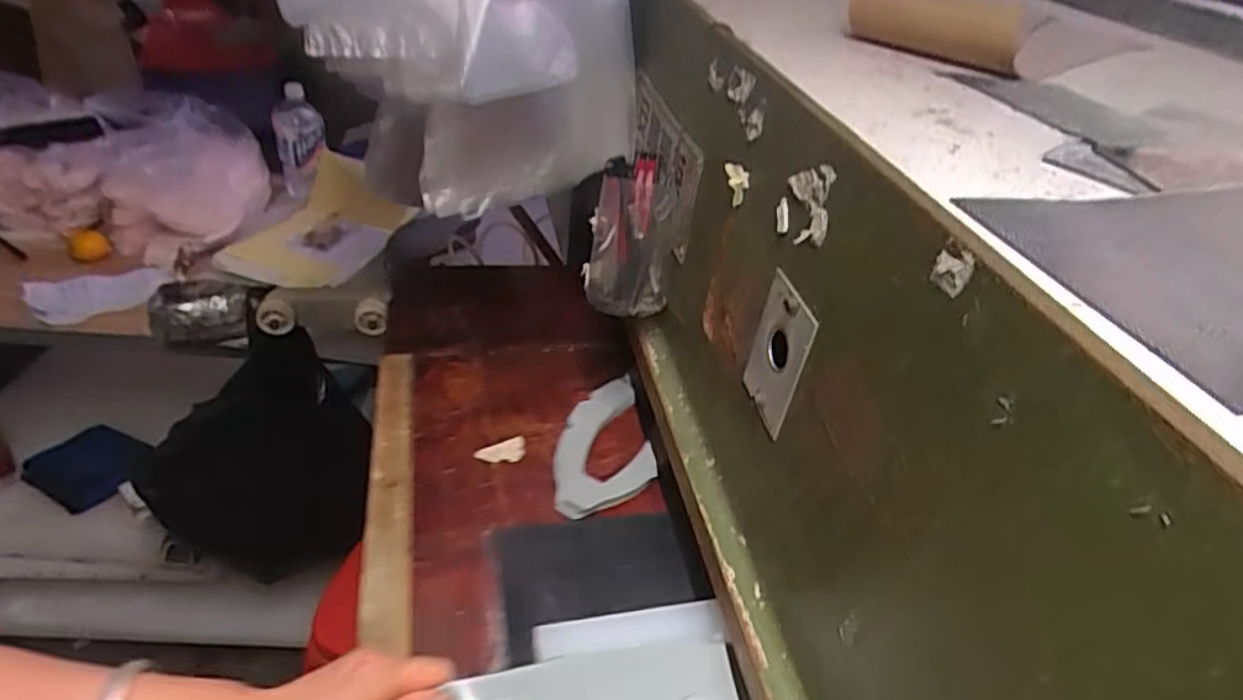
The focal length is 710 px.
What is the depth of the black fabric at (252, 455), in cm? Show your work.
Edges: (312, 340), (161, 524)
Actual span ≈ 33.5 cm
Span in the image = √((312 - 161)² + (524 - 340)²) = 238 px
Distance from the camera = focal length · actual span / span in the image = 710 · 33.5 / 238 = 99.9 cm
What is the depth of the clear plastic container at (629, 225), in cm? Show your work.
Edges: (624, 158), (623, 317)
Actual span ≈ 14.3 cm
Span in the image = √((624 - 623)² + (317 - 158)²) = 159 px
Distance from the camera = focal length · actual span / span in the image = 710 · 14.3 / 159 = 63.9 cm
